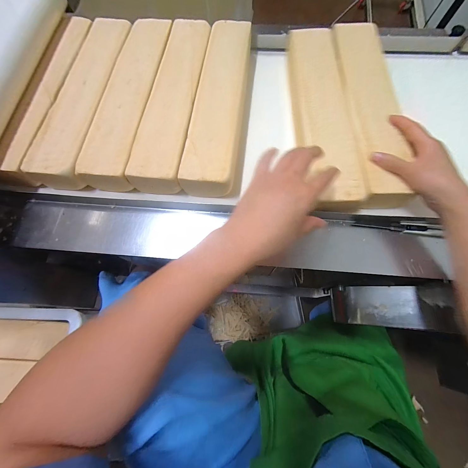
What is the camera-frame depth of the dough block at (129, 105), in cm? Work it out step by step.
Edge pixels: (140, 19), (101, 190)
True span across the line of sight ≈ 31.4 cm
Span in the image = sqrt((140 - 101)^2 + (190 - 19)^2) = 175 px
Focal length ≈ 220 px
Distance from the camera = focal length * true span / span in the image = 220 * 31.4 / 175 = 39.5 cm
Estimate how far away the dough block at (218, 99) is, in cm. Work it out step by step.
Edge pixels: (240, 21), (201, 197)
True span across the line of sight ≈ 31.8 cm
Span in the image = sqrt((240 - 201)^2 + (197 - 21)^2) = 180 px
Distance from the camera = focal length * true span / span in the image = 220 * 31.8 / 180 = 38.9 cm
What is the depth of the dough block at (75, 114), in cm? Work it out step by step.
Edge pixels: (100, 18), (51, 187)
True span across the line of sight ≈ 32.2 cm
Span in the image = sqrt((100 - 51)^2 + (187 - 18)^2) = 176 px
Distance from the camera = focal length * true span / span in the image = 220 * 32.2 / 176 = 40.3 cm
